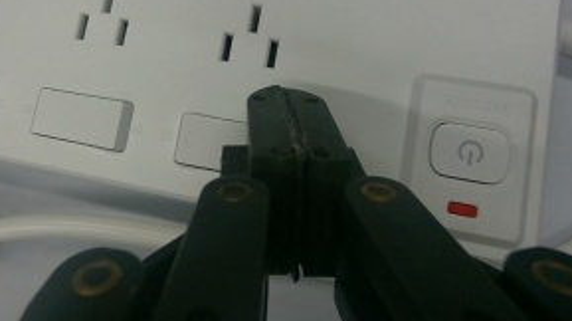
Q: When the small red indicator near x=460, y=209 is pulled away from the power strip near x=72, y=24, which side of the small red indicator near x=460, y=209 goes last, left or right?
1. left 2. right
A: 1
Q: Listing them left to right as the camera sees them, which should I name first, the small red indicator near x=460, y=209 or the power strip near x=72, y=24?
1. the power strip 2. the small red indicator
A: 1
